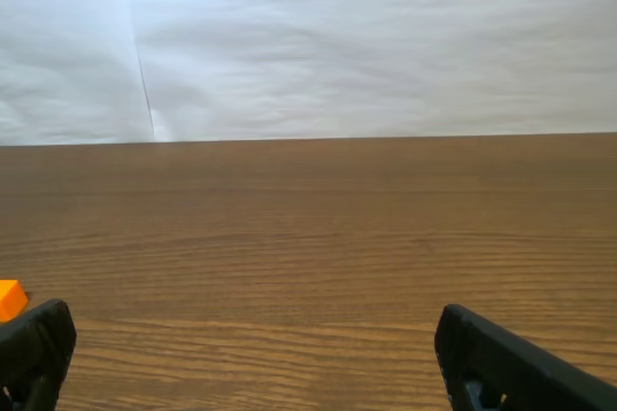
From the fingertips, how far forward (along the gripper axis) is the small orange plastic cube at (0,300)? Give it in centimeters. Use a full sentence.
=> The axial distance from the jaws to the small orange plastic cube at (0,300) is 16.5 cm.
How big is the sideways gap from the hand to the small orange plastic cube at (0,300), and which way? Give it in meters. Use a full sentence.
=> To line the gripper up with the small orange plastic cube at (0,300), it needs to move 0.218 m to the left.
